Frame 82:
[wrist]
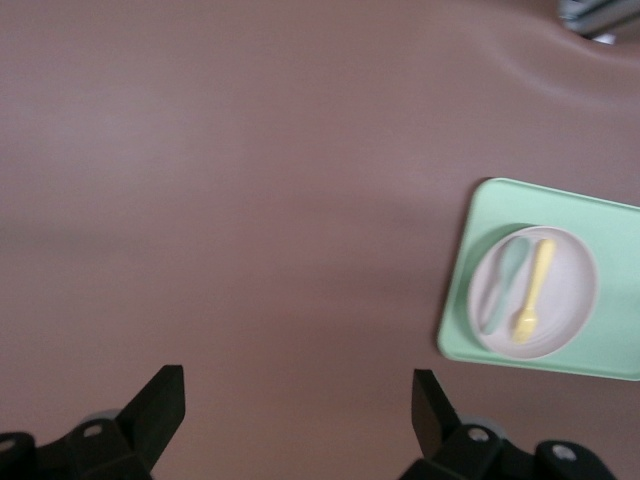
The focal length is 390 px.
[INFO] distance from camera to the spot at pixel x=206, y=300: 50.6 cm.
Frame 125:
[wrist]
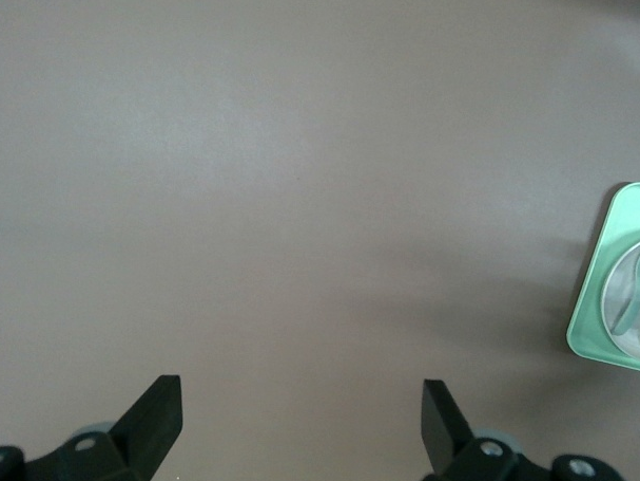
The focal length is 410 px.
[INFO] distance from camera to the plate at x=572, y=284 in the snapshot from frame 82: 56.7 cm.
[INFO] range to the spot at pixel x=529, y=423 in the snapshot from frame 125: 62.0 cm.
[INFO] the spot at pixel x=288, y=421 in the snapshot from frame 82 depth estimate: 55.1 cm.
